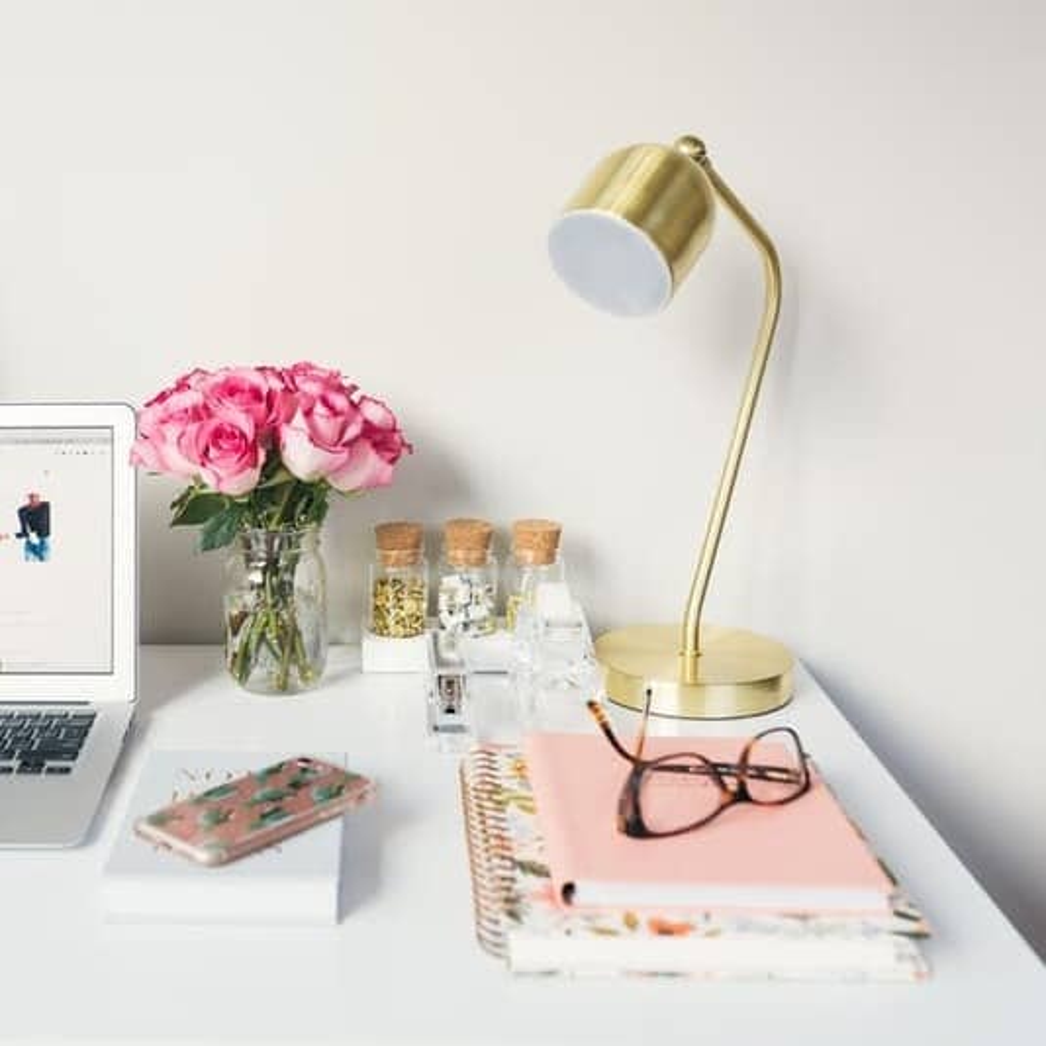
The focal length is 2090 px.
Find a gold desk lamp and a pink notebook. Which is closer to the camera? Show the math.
Gold desk lamp: at (639, 281), depth ≈ 132.8 cm
Pink notebook: at (698, 856), depth ≈ 109.7 cm
Depths: 109.7 < 132.8
Closer to the camera: pink notebook
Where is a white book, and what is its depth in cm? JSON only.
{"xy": [226, 886], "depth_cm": 108.6}
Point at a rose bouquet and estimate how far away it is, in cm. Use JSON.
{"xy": [269, 496], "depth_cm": 140.7}
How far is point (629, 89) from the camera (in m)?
1.483
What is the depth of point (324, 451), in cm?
134.8
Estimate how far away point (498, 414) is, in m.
1.534
